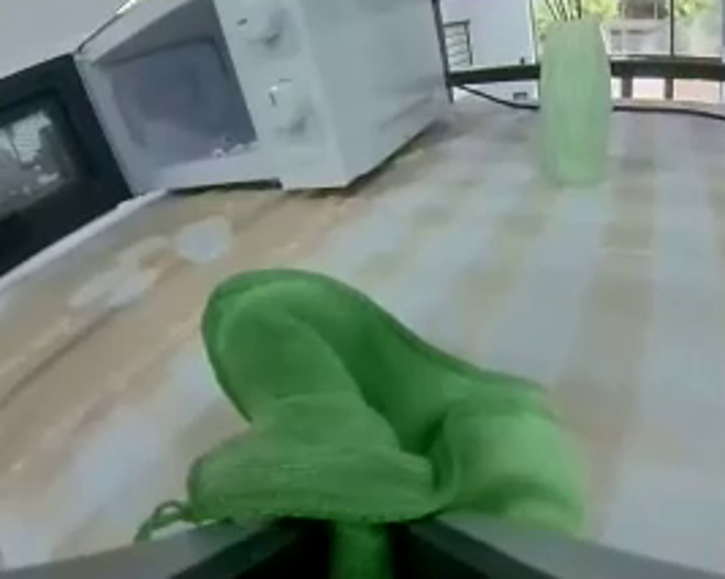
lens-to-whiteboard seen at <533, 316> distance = not in the image
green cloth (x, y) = <357, 419>
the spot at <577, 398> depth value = 6in
